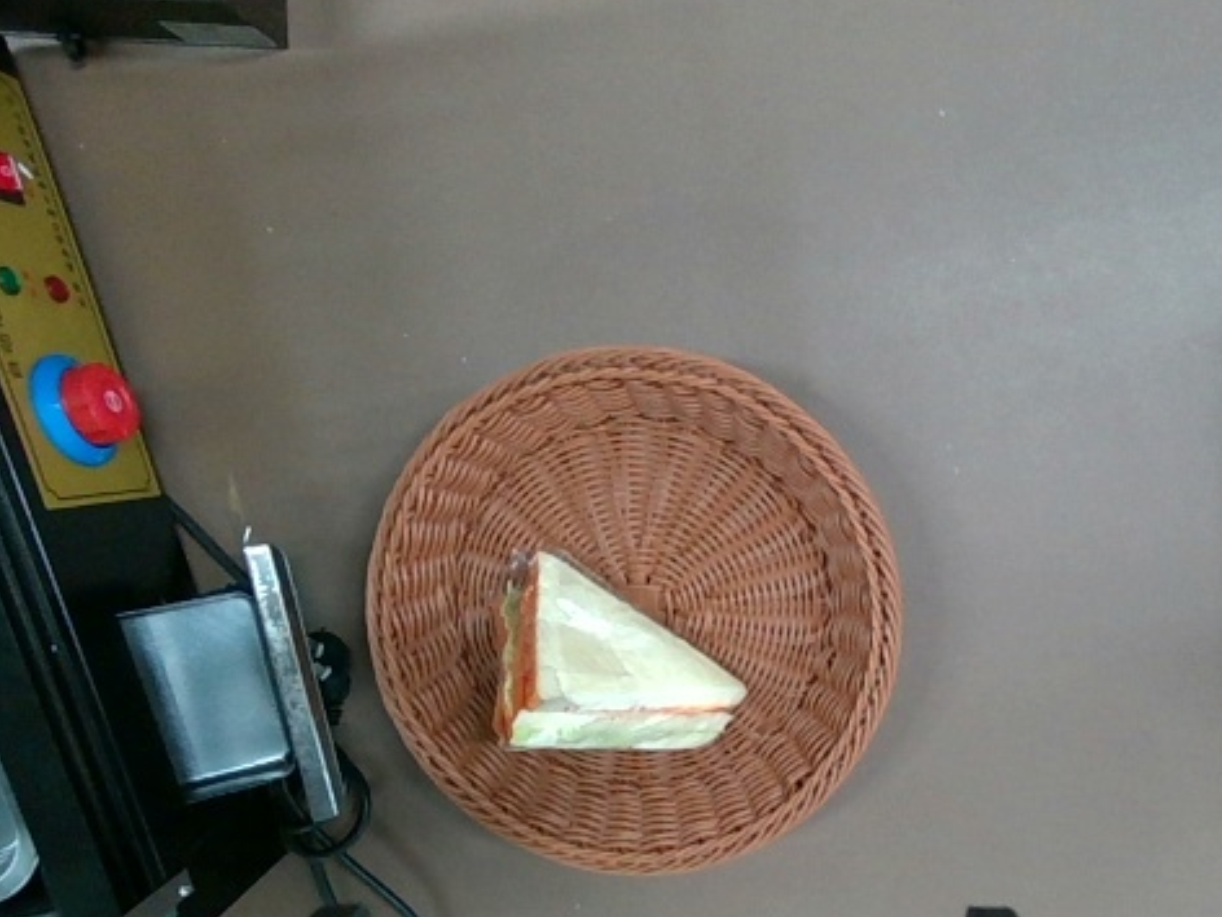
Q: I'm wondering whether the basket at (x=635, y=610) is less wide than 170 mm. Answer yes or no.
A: no
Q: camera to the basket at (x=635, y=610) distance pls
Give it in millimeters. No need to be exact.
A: 561
